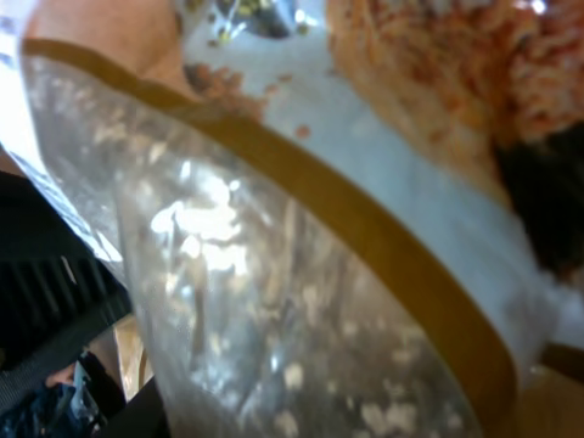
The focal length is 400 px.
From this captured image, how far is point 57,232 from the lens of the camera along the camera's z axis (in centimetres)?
10.4

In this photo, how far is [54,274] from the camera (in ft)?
0.357

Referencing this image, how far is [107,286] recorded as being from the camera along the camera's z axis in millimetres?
118

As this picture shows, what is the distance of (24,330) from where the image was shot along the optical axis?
0.109m

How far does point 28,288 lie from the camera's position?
106 mm

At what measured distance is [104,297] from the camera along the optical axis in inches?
4.63

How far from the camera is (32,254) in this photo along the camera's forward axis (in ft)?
0.337

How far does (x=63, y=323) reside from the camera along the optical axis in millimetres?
113

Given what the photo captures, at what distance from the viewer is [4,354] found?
108mm
